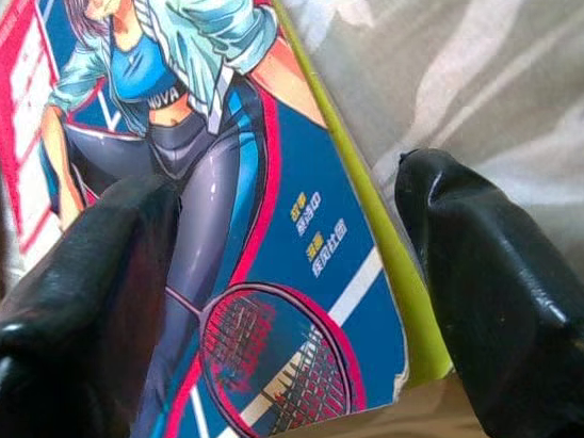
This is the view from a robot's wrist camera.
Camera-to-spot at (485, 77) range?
I'd estimate 9.7 cm.
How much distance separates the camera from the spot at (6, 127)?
Around 19.8 cm.
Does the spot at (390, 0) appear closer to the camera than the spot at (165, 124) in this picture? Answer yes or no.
yes
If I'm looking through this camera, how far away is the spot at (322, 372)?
That's 11.0 cm.
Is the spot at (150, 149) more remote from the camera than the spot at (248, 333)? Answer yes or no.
yes
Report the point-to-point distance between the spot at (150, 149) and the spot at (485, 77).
It's about 10.4 cm.
